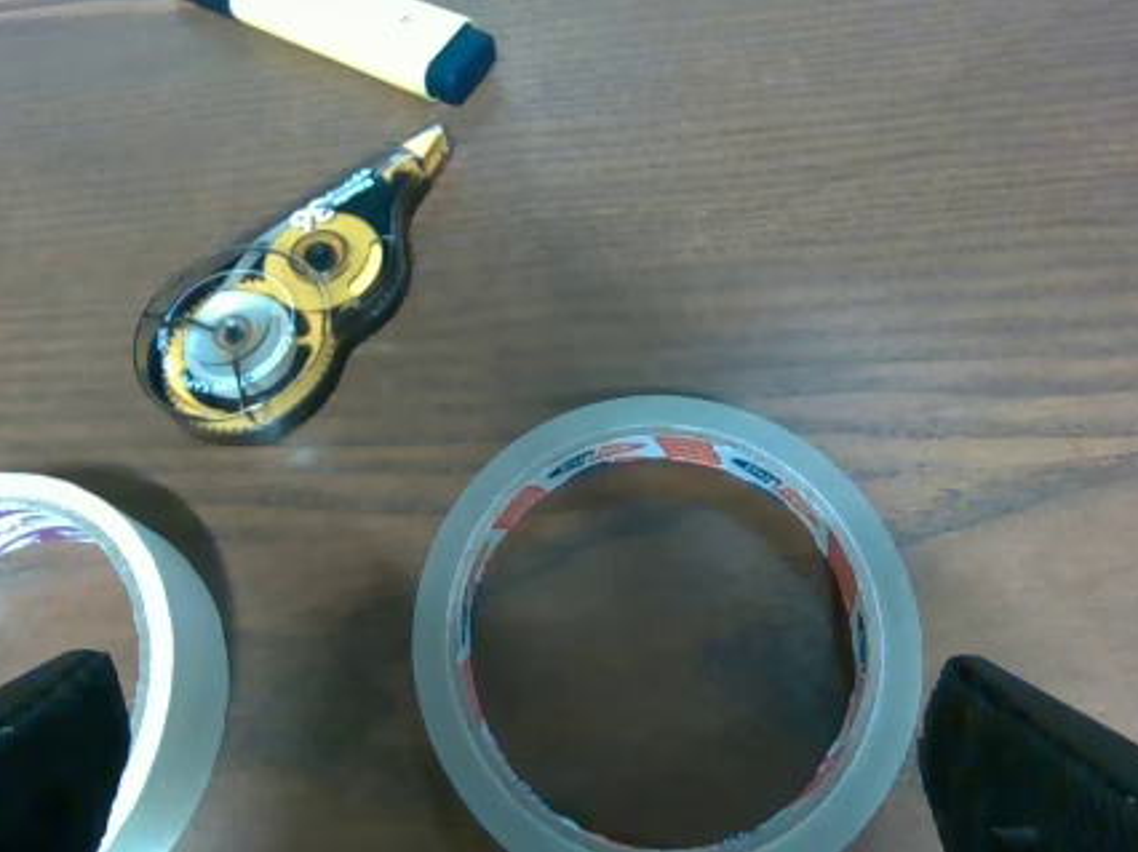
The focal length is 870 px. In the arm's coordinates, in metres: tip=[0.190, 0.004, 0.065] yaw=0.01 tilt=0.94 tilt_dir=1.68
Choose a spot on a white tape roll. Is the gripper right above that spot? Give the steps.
White tape roll: at (650, 428)
Spot straight below the gripper: (559, 761)
Offset right in the image ≈ 0.021 m
Offset up in the image ≈ 0.063 m
Image right, in the arm's axes = (cos(yaw), sin(yaw)) = (cos(0.01), sin(0.01)) = (1.000, 0.010)
Image up, in the arm's axes = (-sin(yaw), cos(yaw)) = (-0.010, 1.000)
Move = offset right × image right + offset up × image up = 0.021 × (1.000, 0.010) + 0.063 × (-0.010, 1.000) = (0.020, 0.063) m
Target = tip + move = (0.190, 0.004) + (0.020, 0.063) = (0.210, 0.067) m
Distance to move = √(0.020² + 0.063²) = 0.066 m
Lined up (within 0.02 m)? 0.066 ≥ 0.02, so no
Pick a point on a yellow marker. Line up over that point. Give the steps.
Yellow marker: at (377, 30)
Spot straight below the gripper: (559, 761)
Offset right in the image ≈ -0.048 m
Offset up in the image ≈ 0.188 m
Image right, in the arm's axes = (cos(yaw), sin(yaw)) = (cos(0.01), sin(0.01)) = (1.000, 0.010)
Image up, in the arm's axes = (-sin(yaw), cos(yaw)) = (-0.010, 1.000)
Move = offset right × image right + offset up × image up = -0.048 × (1.000, 0.010) + 0.188 × (-0.010, 1.000) = (-0.050, 0.188) m
Target = tip + move = (0.190, 0.004) + (-0.050, 0.188) = (0.140, 0.192) m
Distance to move = √((-0.050)² + 0.188²) = 0.195 m
Lined up to begin with (within 0.02 m)? 0.195 ≥ 0.02, so no
